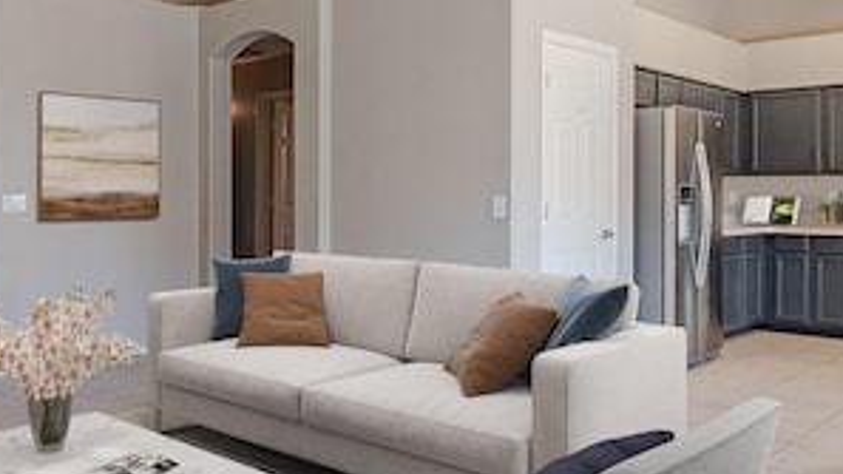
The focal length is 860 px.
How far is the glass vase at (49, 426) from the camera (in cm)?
274.2
